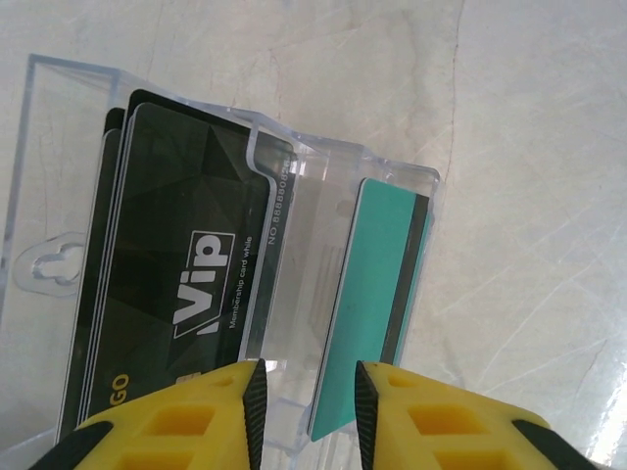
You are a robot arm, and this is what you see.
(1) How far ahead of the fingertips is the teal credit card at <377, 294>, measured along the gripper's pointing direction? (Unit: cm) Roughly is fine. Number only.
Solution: 4
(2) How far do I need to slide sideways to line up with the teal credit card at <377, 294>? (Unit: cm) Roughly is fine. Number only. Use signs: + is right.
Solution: +2
